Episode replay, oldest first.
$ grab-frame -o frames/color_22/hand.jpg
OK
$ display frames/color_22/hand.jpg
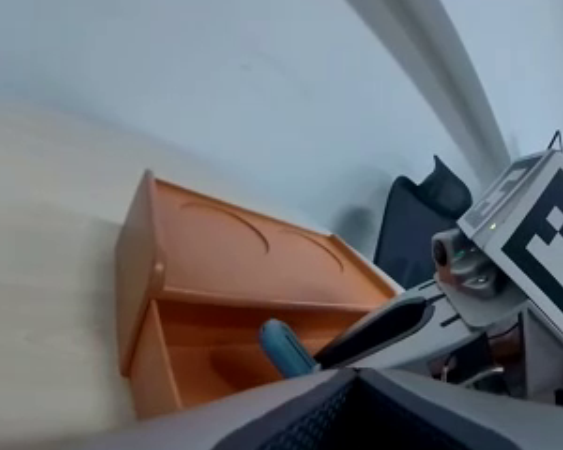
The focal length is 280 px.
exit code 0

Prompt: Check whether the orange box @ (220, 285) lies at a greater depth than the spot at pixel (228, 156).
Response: No.

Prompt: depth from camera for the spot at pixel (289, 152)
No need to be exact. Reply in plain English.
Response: 85cm, roughly.

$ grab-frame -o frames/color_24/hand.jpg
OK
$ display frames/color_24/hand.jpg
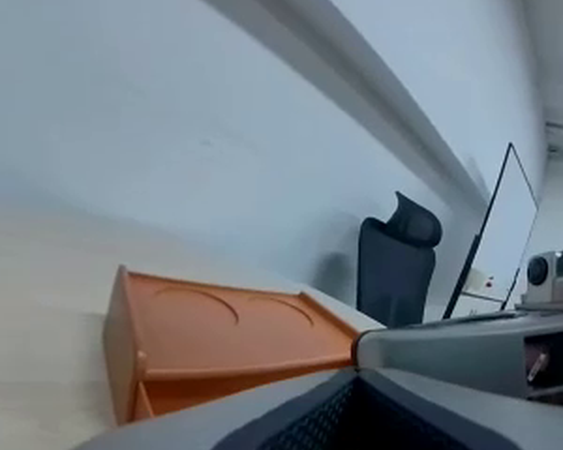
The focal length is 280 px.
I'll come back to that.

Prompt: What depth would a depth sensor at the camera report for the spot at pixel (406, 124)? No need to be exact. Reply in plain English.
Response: The spot at pixel (406, 124) sits about 114cm away.

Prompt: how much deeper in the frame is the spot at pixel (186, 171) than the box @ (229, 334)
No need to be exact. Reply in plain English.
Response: Something like 49cm.

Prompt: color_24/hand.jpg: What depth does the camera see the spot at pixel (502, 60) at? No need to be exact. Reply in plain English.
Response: Roughly 126cm.

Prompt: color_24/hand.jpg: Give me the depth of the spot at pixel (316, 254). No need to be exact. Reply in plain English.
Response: Its depth is about 110cm.

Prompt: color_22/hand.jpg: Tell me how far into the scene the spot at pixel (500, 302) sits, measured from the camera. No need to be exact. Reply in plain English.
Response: Maybe 10cm.

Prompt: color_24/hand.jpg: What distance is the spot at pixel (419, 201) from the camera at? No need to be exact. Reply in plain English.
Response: Depth: 138cm.

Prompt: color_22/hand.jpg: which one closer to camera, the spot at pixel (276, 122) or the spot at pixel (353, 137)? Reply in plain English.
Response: That would be the spot at pixel (276, 122).

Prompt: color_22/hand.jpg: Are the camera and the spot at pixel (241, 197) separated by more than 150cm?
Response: No.

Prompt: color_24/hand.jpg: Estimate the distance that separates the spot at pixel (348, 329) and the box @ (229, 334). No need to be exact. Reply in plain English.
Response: They're about 15cm apart.

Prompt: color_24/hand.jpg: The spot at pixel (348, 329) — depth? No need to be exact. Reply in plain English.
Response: It's roughly 33cm from the lens.

